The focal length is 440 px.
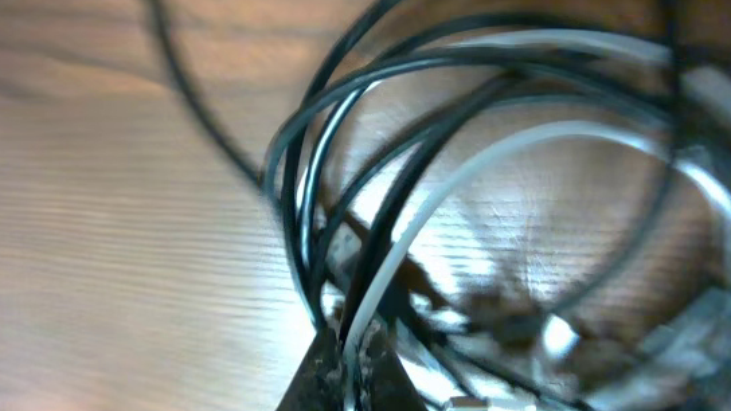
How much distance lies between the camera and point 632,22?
12.0 cm

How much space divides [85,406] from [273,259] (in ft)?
0.57

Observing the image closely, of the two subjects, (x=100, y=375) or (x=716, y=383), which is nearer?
(x=716, y=383)

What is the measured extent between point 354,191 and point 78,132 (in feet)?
0.41

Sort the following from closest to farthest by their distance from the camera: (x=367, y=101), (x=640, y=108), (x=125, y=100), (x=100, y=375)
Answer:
1. (x=640, y=108)
2. (x=367, y=101)
3. (x=125, y=100)
4. (x=100, y=375)

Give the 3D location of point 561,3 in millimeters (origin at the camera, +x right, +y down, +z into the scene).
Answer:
(53, -55, 123)

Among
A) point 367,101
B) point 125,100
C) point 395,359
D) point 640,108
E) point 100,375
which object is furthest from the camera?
point 100,375

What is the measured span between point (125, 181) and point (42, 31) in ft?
0.23

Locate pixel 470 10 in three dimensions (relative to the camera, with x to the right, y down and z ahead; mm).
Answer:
(30, -57, 129)

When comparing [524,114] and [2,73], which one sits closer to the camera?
[524,114]

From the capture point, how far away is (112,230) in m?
0.19

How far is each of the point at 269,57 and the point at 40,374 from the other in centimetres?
24.3

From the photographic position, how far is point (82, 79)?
173 millimetres

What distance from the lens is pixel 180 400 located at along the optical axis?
0.22 meters

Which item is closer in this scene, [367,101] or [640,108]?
[640,108]

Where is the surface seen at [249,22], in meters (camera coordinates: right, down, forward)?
(-0.040, -0.063, 0.147)

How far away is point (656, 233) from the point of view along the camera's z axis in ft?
0.44

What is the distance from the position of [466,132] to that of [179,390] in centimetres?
19.0

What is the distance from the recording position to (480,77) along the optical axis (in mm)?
133

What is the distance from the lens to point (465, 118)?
13.6cm

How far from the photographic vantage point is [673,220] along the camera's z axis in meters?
0.13

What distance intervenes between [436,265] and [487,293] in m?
0.02

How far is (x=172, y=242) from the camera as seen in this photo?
0.19 m
